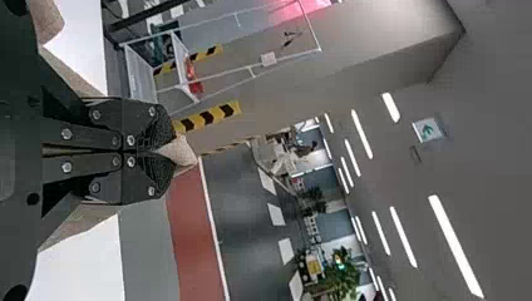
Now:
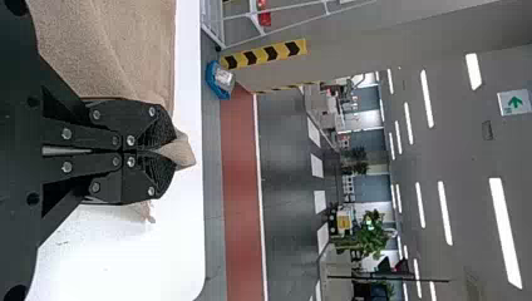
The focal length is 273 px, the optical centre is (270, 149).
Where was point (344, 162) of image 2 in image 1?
[303, 204]
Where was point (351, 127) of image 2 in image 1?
[303, 169]
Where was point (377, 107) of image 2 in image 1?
[322, 146]
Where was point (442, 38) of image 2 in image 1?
[356, 85]
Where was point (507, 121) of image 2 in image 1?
[426, 146]
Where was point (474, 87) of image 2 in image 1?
[396, 120]
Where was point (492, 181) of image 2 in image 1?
[431, 199]
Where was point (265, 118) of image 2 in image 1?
[214, 178]
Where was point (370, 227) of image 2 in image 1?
[341, 266]
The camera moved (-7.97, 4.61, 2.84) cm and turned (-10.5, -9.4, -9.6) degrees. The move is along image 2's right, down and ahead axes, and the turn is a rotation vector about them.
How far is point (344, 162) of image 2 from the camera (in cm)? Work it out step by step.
Same point in image 1: (303, 204)
Lens distortion: small
Without the rotation = (303, 204) rotated by (10.5, 9.4, 9.6) degrees = (343, 163)
Parallax in x = 343 - 344 = -1 px, too small to triangulate
Depth ≈ 1466.7 cm
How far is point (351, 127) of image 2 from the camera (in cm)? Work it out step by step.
Same point in image 1: (303, 169)
Lens distortion: small
Without the rotation = (303, 169) rotated by (10.5, 9.4, 9.6) degrees = (350, 128)
Parallax in x = 350 - 351 = -1 px, too small to triangulate
Depth ≈ 1390.3 cm
